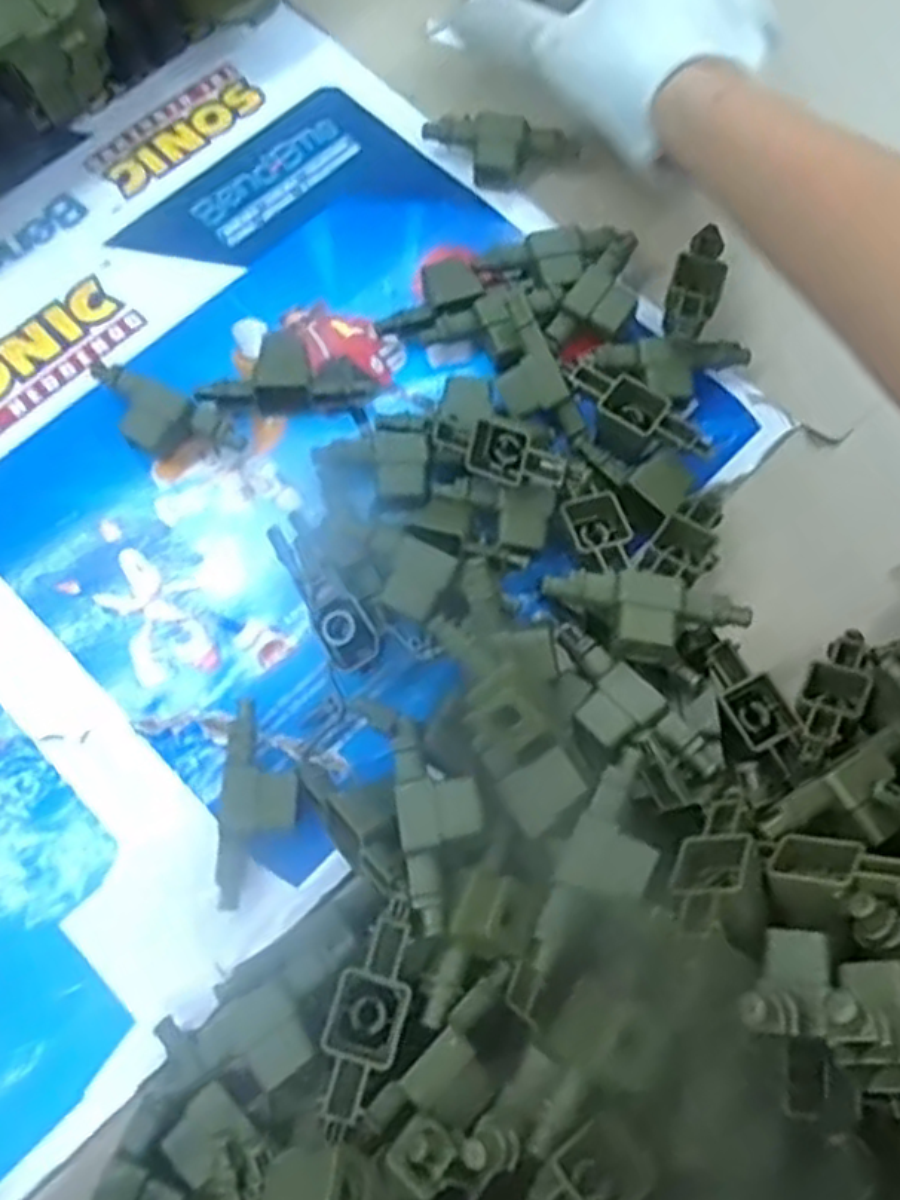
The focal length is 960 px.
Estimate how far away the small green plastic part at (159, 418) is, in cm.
37.3
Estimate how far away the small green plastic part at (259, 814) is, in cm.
32.2
